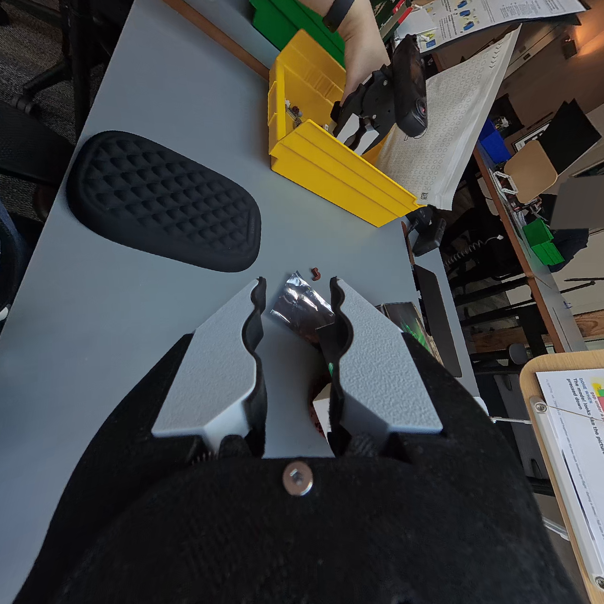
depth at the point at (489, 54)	394mm
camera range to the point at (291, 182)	419mm
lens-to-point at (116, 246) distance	234mm
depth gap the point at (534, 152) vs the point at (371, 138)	1182mm
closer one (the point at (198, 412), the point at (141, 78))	the point at (198, 412)
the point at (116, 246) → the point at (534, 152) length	2319mm
